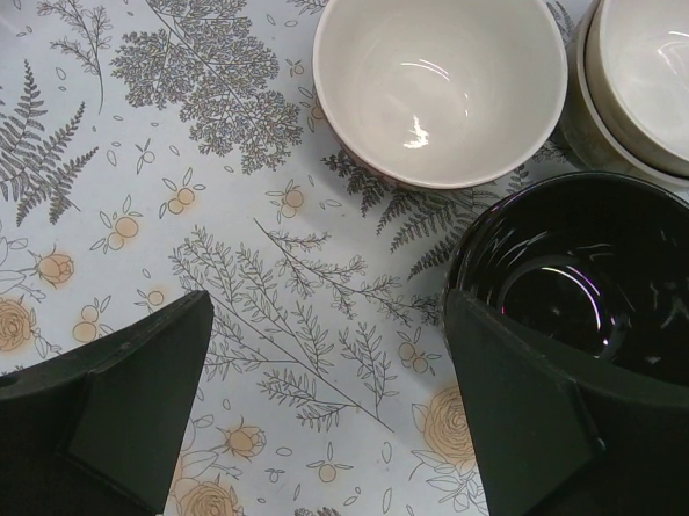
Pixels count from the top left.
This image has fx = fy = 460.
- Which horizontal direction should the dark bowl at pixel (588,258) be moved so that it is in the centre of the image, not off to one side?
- left
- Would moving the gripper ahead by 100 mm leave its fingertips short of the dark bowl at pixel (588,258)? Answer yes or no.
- no
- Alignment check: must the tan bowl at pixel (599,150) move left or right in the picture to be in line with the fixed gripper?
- left
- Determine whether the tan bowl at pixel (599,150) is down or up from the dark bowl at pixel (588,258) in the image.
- up
